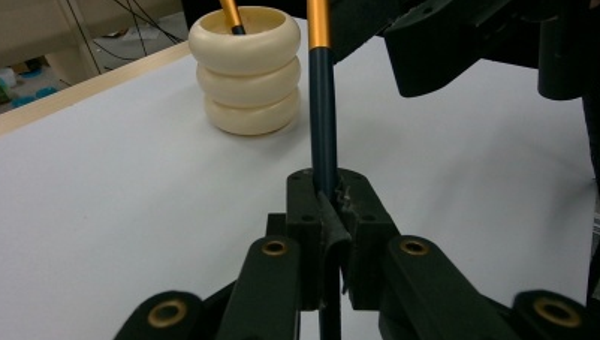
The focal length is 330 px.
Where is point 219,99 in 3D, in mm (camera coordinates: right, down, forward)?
(-75, -65, 303)

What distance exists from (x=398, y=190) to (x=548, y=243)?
0.366ft

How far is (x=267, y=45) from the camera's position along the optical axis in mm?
268

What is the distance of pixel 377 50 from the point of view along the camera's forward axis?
0.495 metres

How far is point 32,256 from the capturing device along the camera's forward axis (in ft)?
0.741

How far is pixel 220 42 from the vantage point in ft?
0.868

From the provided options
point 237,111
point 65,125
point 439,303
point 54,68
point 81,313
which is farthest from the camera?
point 54,68

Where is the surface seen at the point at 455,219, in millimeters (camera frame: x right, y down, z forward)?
(121, 38, 252)

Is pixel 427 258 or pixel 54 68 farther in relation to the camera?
pixel 54 68

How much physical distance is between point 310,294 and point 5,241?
271 mm

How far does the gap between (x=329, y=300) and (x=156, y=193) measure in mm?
229

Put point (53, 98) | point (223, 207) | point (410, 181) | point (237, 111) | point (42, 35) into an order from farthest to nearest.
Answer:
point (42, 35) > point (53, 98) > point (237, 111) > point (410, 181) > point (223, 207)

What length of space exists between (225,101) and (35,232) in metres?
0.181

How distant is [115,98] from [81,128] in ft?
0.210

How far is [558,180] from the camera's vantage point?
28.5cm

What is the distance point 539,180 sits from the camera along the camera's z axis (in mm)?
285

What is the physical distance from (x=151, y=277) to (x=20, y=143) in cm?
23.5

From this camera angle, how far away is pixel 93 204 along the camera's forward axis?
10.36 inches

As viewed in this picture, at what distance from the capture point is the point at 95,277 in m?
0.214

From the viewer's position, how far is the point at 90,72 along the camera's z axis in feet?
5.005

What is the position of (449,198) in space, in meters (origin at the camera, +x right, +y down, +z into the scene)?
(0.124, 0.024, 0.268)

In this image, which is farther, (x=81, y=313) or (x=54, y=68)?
(x=54, y=68)

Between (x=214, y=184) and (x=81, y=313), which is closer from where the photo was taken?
(x=81, y=313)
